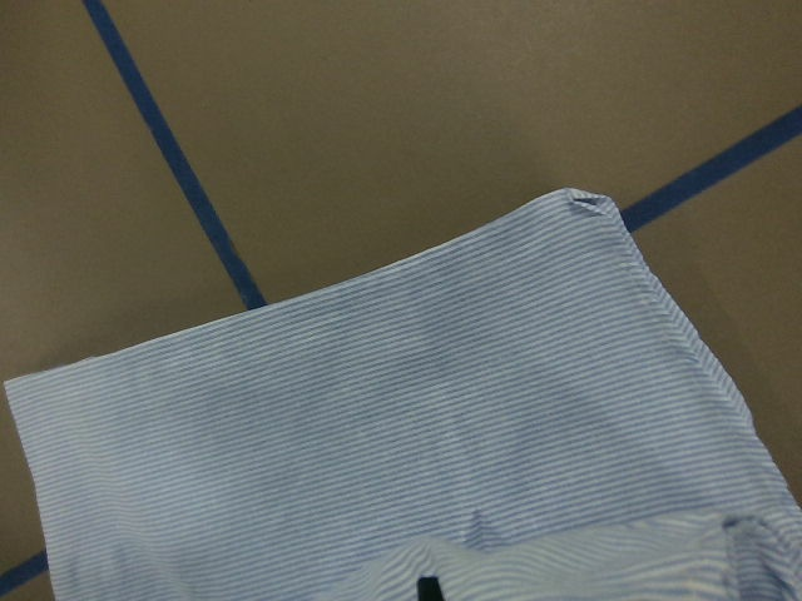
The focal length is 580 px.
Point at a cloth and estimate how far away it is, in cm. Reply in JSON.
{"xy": [503, 388], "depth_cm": 23.9}
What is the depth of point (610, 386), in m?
0.226
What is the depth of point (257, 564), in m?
0.262
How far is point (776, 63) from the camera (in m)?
0.227
